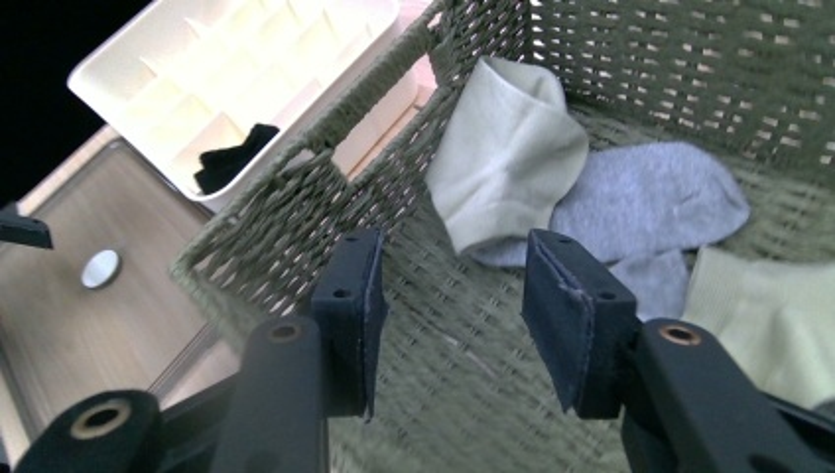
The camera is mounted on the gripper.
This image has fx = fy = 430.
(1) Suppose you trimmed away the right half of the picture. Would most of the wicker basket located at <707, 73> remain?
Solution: No.
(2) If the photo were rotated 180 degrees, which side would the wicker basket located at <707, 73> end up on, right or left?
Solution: Left.
